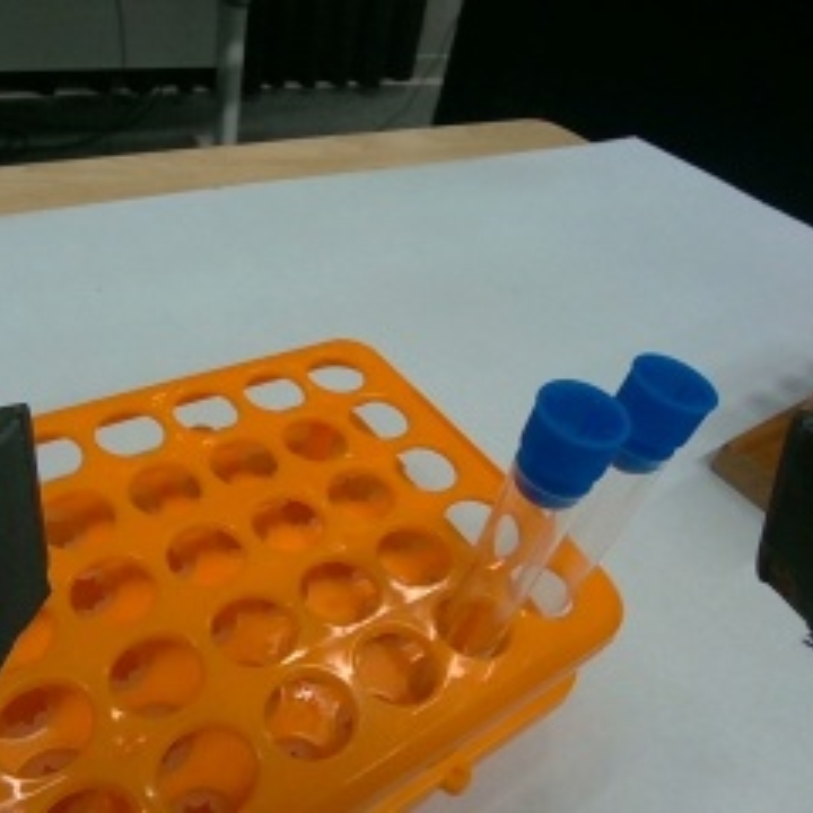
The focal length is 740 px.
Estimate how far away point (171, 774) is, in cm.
13.6
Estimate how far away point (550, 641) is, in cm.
16.8
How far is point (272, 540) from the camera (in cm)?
18.5
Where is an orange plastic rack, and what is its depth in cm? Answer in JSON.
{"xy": [235, 679], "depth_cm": 14.9}
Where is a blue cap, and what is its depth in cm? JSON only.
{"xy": [577, 425], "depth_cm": 12.4}
